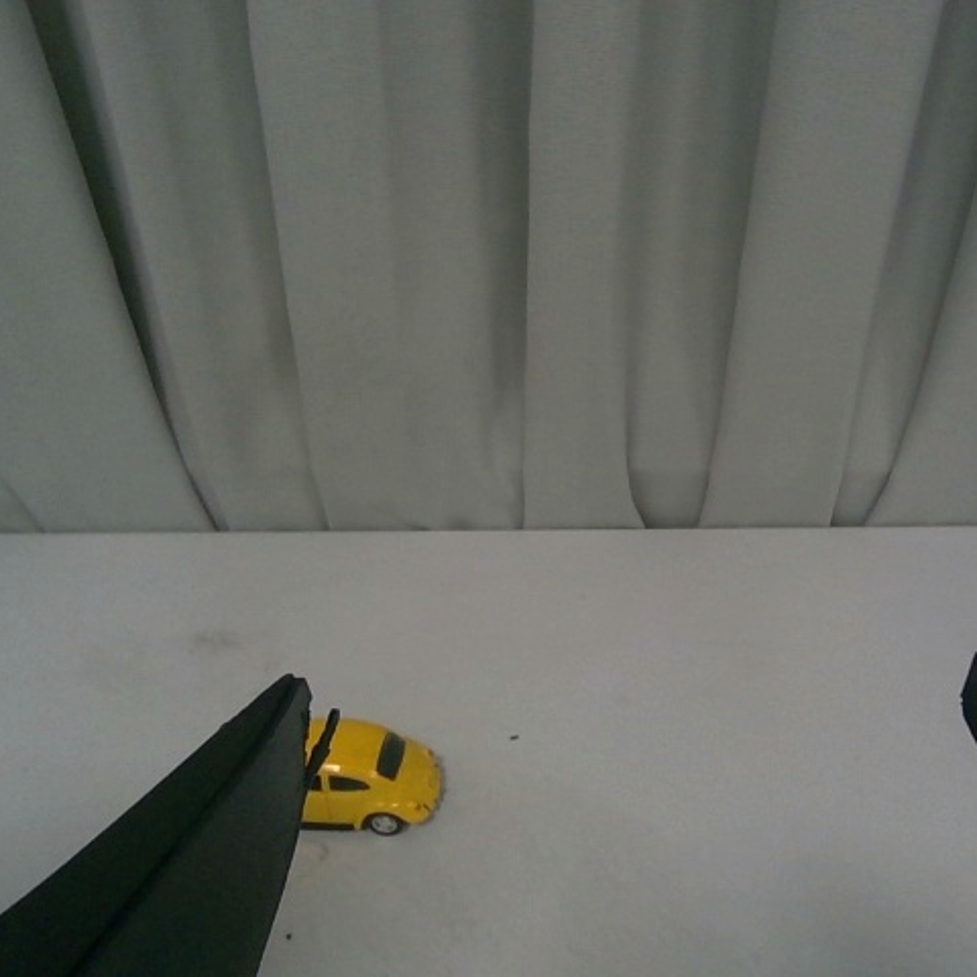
Query: If the end effector should aim straight at the toy seen at <379, 778>, what in-plane move is needed?
(a) 81mm left, 224mm up (b) 81mm left, 224mm down (c) 81mm right, 224mm up (d) 81mm right, 224mm down
Result: (b) 81mm left, 224mm down
Query: Compute the distance along the gripper's forward axis from the finger tips to the toy seen at <379, 778>.
(a) 24mm (b) 47mm (c) 177mm (d) 91mm
Result: (c) 177mm
